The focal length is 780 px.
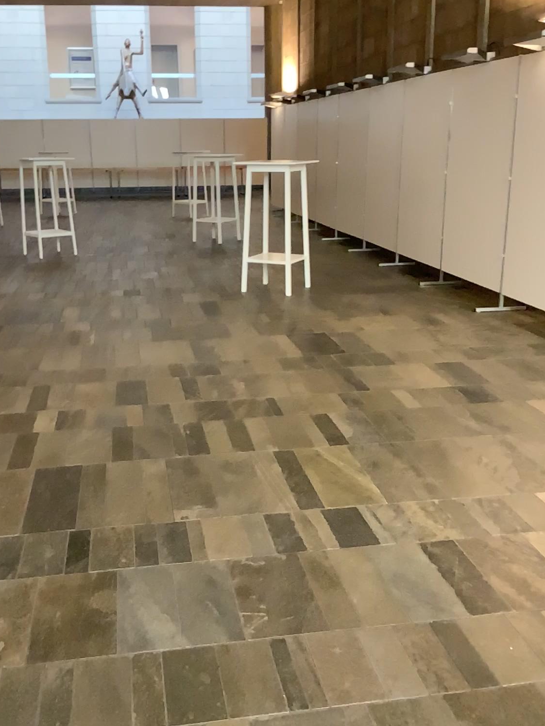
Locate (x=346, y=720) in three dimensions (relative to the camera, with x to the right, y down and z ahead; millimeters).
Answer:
(181, 876, 1909)

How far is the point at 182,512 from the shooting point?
298 cm

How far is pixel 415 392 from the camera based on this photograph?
434 centimetres

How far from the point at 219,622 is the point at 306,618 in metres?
0.26

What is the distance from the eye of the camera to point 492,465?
11.2 feet

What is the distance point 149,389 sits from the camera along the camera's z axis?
14.4 feet

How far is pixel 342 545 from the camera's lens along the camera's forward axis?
274cm

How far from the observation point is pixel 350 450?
11.7 feet

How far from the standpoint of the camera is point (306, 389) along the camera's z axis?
4.41 meters

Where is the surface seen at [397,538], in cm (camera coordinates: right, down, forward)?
(45, 63, 279)

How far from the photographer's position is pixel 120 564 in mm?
2619

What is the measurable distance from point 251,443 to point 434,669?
1.68 meters

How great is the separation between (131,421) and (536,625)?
2234mm

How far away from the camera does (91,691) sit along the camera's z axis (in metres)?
2.00

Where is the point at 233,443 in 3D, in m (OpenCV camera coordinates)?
(-0.18, 0.38, 3.63)
